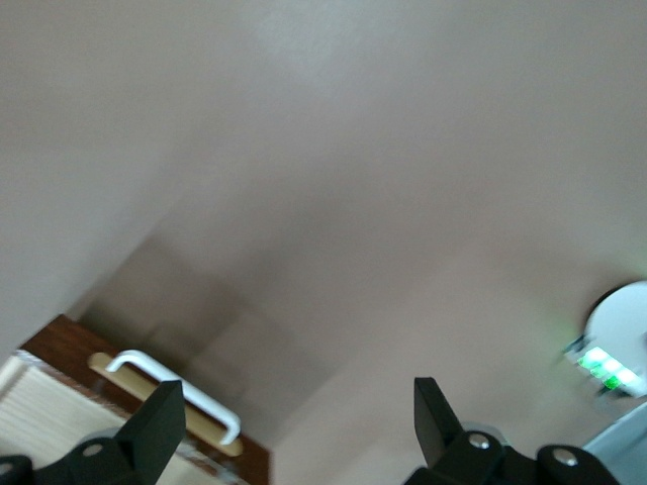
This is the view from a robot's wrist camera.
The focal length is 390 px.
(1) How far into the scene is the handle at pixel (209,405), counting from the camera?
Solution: The handle at pixel (209,405) sits about 17.8 inches away.
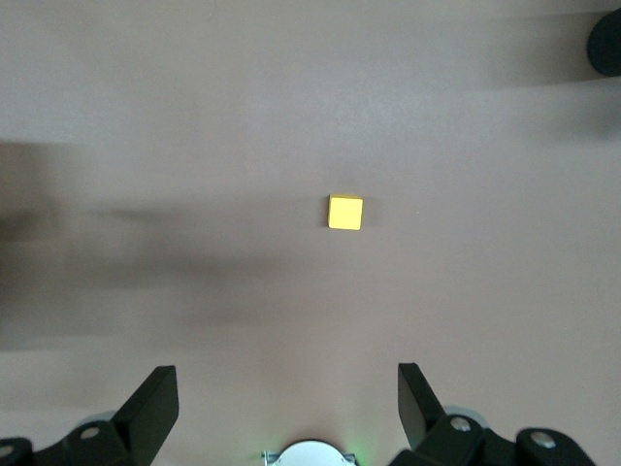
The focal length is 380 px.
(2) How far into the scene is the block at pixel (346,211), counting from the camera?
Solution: The block at pixel (346,211) sits about 23.6 inches away.
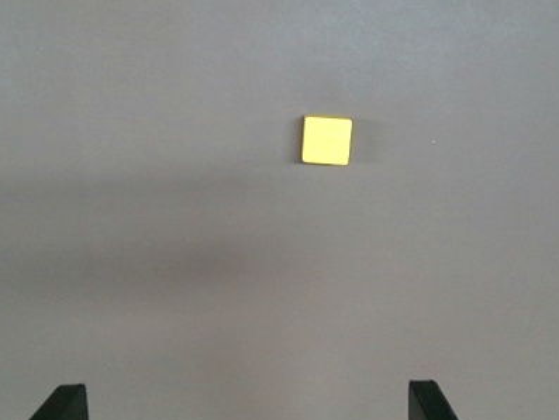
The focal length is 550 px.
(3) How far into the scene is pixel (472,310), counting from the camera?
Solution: Pixel (472,310) sits about 26.6 inches away.
